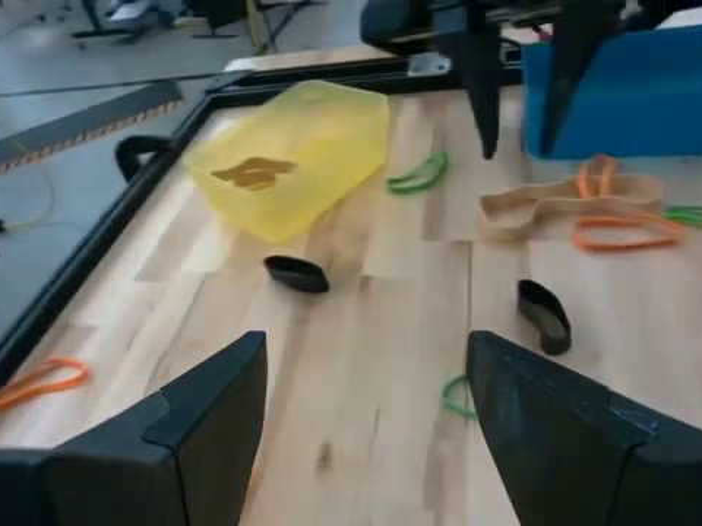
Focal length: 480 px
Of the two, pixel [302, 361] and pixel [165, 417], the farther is pixel [302, 361].
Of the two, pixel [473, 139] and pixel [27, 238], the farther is pixel [27, 238].
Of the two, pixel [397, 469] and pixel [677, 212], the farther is pixel [677, 212].
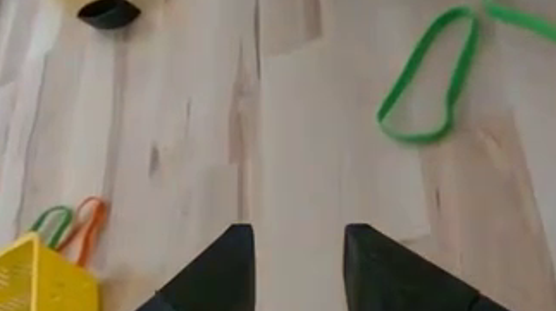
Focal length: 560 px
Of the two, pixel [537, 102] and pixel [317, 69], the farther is pixel [317, 69].
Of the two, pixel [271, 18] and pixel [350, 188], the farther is pixel [271, 18].
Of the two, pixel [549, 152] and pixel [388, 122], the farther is pixel [388, 122].
